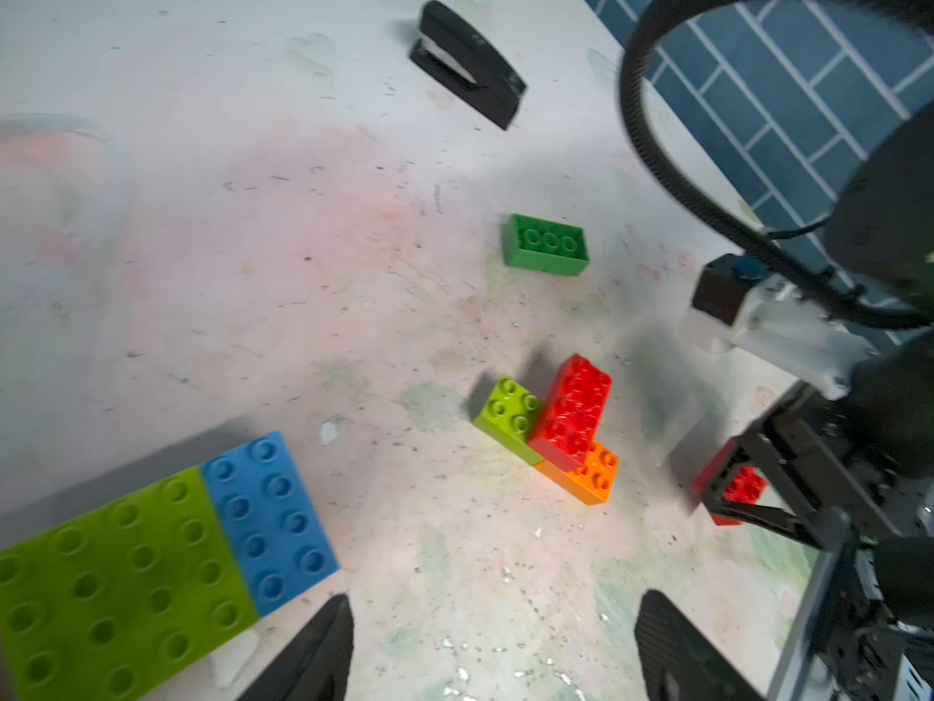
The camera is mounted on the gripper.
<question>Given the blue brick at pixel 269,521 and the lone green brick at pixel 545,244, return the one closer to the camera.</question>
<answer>the blue brick</answer>
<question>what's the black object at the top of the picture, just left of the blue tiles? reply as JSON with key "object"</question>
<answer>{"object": "stapler"}</answer>
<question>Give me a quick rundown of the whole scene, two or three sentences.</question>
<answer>A worn, paint-stained white table holds several colored toy bricks, some joined or stacked and some loose, plus a black stapler near the far edge. A second robot arm with a cable reaches in from the right, with its gripper at a red brick. Dark gripper fingers show at the bottom edge, and there's blue tile in the top right corner.</answer>
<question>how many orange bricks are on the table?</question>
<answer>There is one orange brick.</answer>
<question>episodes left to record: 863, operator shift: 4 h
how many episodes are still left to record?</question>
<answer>There are 863 episodes left to record.</answer>
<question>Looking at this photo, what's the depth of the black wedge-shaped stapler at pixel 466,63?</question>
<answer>approx. 0.319 m</answer>
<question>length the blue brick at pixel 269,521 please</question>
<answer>approx. 0.062 m</answer>
